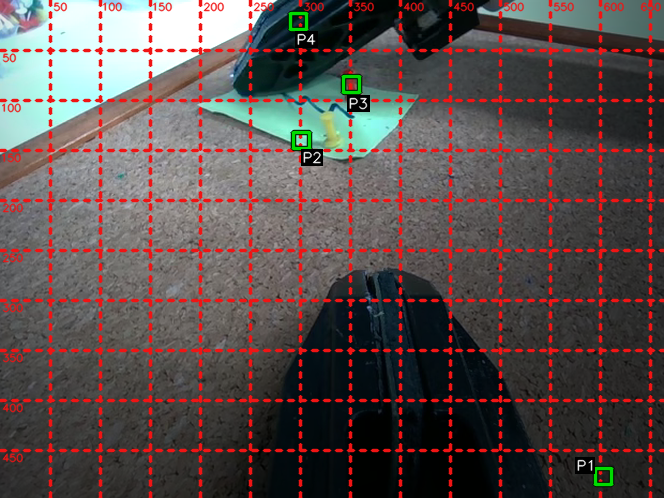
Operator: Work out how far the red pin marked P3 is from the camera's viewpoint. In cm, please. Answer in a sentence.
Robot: From the viewpoint of this photo, the red pin marked P3 is 18.2 centimeters away.
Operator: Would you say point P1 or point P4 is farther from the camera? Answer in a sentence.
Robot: Checking point P1 against point P4, the farther from the camera turns out to be point P4.
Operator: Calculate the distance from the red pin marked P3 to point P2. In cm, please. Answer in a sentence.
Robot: Going straight from the red pin marked P3 to point P2 covers 3.9 centimeters.
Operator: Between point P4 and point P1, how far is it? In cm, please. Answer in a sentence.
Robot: The Euclidean distance from point P1 to point P4 measures 17.2 centimeters.
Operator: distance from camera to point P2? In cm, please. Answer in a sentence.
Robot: Point P2 appears at a camera distance of 16.5 centimeters.
